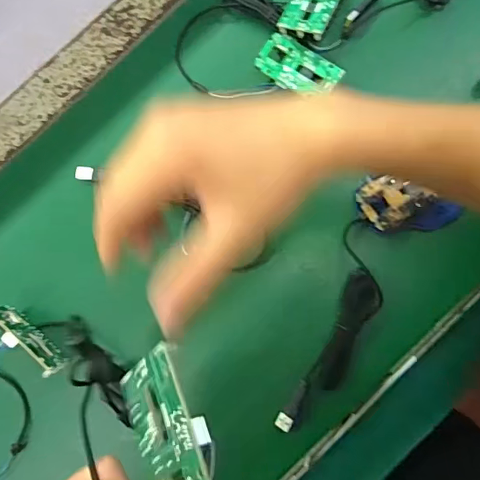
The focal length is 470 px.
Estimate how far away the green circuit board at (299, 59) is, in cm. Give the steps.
Opposite edges: (262, 46), (332, 88)
Real size ~ 7.7 cm
Apparent size = sqrt((332 - 262)**2 + (88 - 46)**2) = 82 px
Distance = focal length * real size / apparent size = 470 * 7.7 / 82 = 44.1 cm
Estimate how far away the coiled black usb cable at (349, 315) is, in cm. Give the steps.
Opposite edges: (363, 219), (285, 433)
Real size ~ 20.4 cm
Apparent size = sqrt((363 - 285)**2 + (433 - 219)**2) = 228 px
Distance = focal length * real size / apparent size = 470 * 20.4 / 228 = 42.1 cm
